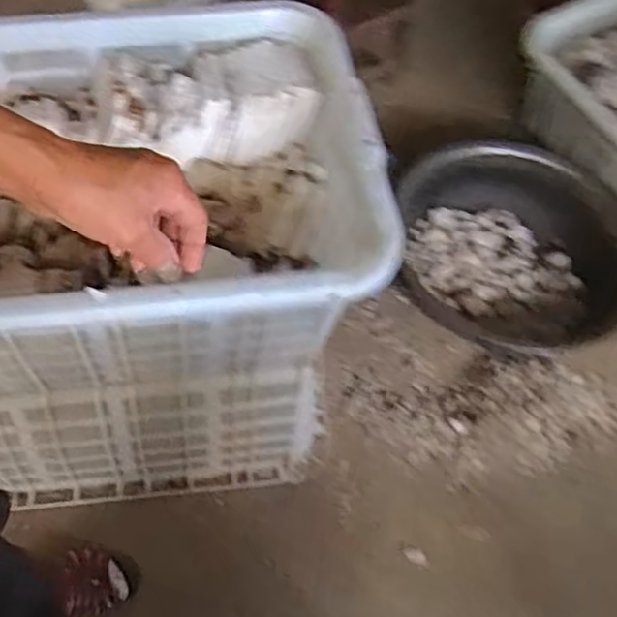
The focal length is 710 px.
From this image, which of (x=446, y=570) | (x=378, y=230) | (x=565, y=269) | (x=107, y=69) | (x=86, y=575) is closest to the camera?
(x=378, y=230)

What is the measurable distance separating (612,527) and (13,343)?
0.947m

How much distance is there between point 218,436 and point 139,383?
172 mm

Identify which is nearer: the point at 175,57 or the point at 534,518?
the point at 175,57

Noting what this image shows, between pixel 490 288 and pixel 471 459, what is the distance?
325 millimetres

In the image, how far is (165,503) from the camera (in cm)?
111.7

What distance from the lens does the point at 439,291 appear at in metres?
1.348

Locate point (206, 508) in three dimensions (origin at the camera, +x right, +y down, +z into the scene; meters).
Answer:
(-0.160, 0.301, 1.120)

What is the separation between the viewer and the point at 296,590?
1089 millimetres

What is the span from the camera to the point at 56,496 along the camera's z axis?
108.6 centimetres

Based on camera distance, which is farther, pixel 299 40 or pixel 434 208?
pixel 434 208

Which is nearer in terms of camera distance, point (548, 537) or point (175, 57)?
point (175, 57)

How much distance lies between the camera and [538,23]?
1.324m

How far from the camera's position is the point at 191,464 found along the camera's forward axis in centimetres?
109.7

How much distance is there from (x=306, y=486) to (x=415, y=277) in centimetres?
43.5

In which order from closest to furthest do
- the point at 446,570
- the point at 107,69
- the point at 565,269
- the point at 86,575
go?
the point at 107,69, the point at 86,575, the point at 446,570, the point at 565,269

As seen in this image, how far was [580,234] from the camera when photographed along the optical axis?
53.87 inches

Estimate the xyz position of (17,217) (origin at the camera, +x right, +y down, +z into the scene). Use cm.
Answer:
(-35.8, -11.1, 82.9)

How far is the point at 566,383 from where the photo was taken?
1.233 m

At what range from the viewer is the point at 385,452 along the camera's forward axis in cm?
119.9

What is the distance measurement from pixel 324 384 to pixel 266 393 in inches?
11.46

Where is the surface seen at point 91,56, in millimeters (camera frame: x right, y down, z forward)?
(-287, -333, 878)

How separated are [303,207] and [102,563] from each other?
58.4 cm
